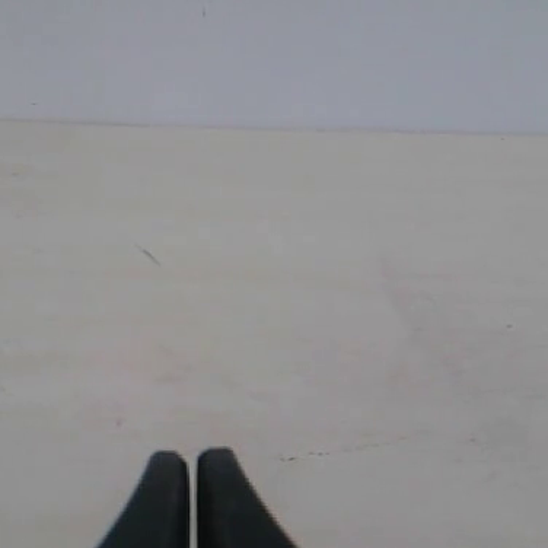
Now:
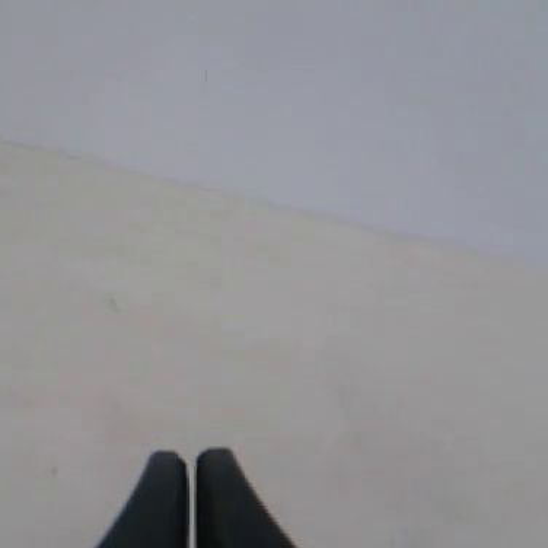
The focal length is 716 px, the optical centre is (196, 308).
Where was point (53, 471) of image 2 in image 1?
[119, 422]
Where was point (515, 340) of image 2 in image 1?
out of view
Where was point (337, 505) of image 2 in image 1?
[409, 407]
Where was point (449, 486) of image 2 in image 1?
[526, 368]
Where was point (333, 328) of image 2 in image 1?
[380, 232]
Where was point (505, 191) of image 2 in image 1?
[543, 50]
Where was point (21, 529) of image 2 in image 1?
[97, 482]
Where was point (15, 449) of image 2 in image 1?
[79, 408]
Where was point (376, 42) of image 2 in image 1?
out of view
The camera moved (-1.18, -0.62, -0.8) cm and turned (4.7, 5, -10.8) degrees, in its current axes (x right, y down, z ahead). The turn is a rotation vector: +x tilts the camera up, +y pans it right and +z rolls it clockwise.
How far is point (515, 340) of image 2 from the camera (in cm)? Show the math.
In image 1: out of view, so can't triangulate
Estimated depth ~ 59.6 cm
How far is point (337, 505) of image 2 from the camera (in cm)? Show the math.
In image 1: (409, 407)
Lens distortion: small
Corrected for the turn = (409, 407) rotated by (-4.7, -5, 10.8) degrees = (318, 497)
Disparity in x = 318 - 337 = -19 px
Pixels from centre = 318 - 196 = 122 px
Depth = (focal length * move right - pixels from centre * move ahead) / disparity = (716 * (-1.18) - 122 * (-0.8)) / (-19) = (-844.88 - (-97.6)) / (-19) = -747.28 / (-19) = 39.3 cm
